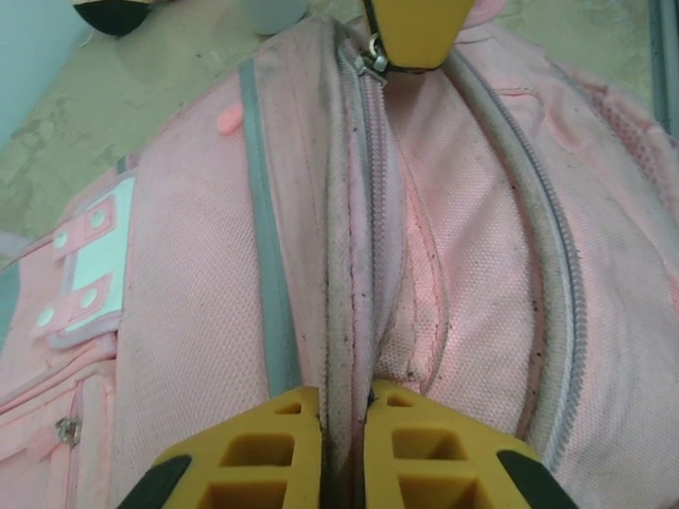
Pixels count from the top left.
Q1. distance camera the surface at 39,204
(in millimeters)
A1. ~448 mm

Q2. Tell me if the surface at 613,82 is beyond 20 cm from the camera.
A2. yes

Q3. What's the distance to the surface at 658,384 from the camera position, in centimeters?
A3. ~10.4 cm

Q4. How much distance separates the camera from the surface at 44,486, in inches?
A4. ~7.3 in

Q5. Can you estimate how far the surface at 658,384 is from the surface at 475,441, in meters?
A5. ~0.071 m

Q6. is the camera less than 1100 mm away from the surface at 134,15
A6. yes

